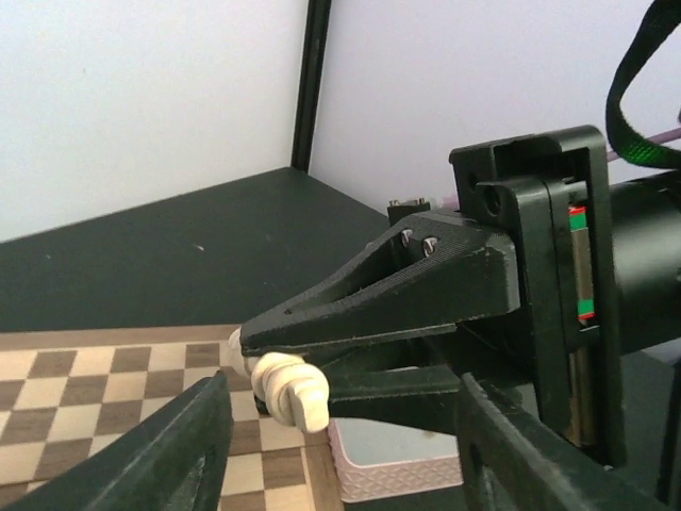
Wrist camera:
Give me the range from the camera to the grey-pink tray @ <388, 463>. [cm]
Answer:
30.2 cm.
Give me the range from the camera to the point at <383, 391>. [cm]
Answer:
11.6 cm.
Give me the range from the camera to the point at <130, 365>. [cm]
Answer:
36.4 cm.
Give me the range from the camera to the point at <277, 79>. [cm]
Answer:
75.6 cm.
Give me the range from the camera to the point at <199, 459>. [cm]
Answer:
7.8 cm.
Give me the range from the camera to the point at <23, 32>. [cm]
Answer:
45.9 cm.
